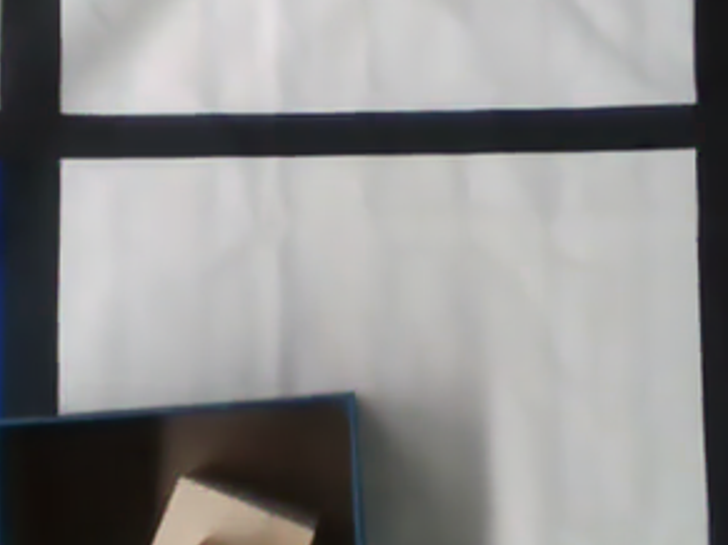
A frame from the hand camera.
[request] How far from the camera would you say pixel x=76, y=528 is in mm? Format: JSON
[reply] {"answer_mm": 500}
[request] Does pixel x=356, y=38 sit beyond the 200 millimetres mark from the camera? Format: JSON
[reply] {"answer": true}
[request] For this image, determine the depth of pixel x=639, y=123. Measure in mm. Format: JSON
[reply] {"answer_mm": 523}
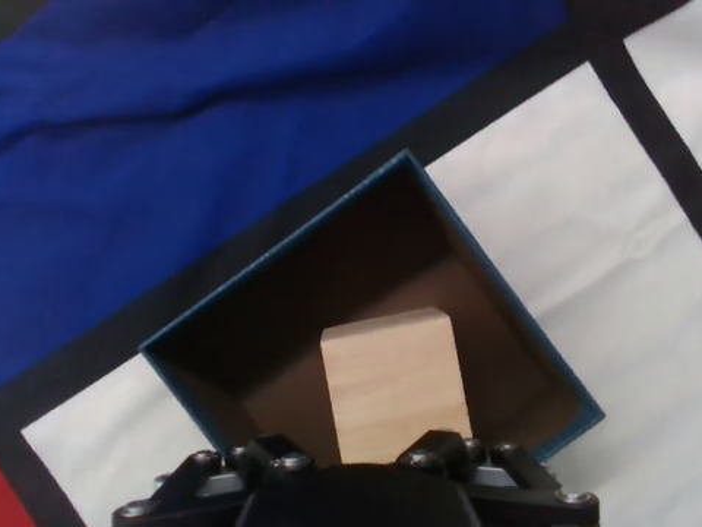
[request] How far from the camera would you say pixel x=25, y=297 is in mm? Format: JSON
[reply] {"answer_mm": 357}
[request] Does pixel x=133, y=131 sit beyond the 140 millimetres mark from the camera? Format: JSON
[reply] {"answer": true}
[request] For this image, determine the depth of pixel x=698, y=114. Measure in mm. Format: JSON
[reply] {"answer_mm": 356}
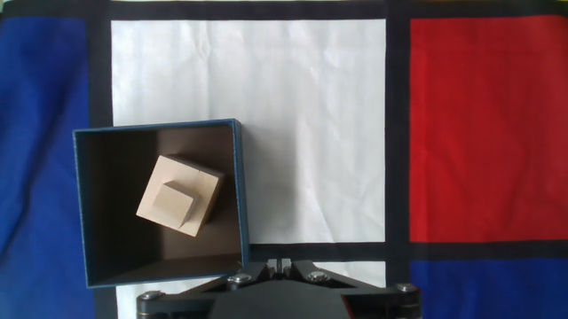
[request] How far from the camera would you say pixel x=202, y=210 is in mm? Format: JSON
[reply] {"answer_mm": 378}
[request] Does pixel x=86, y=299 sit beyond the 1000 millimetres mark from the camera? Format: JSON
[reply] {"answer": false}
[request] For this image, determine the depth of pixel x=172, y=199. Measure in mm. Format: JSON
[reply] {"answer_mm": 349}
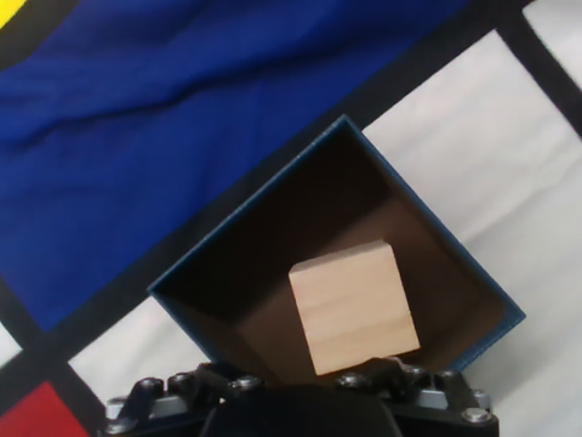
[request] How far from the camera would you say pixel x=269, y=160 is in mm? Format: JSON
[reply] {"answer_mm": 368}
[request] Does pixel x=321, y=359 sit beyond the 700 millimetres mark from the camera? Format: JSON
[reply] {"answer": false}
[request] For this image, determine the depth of pixel x=354, y=143. Measure in mm. Format: JSON
[reply] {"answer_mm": 356}
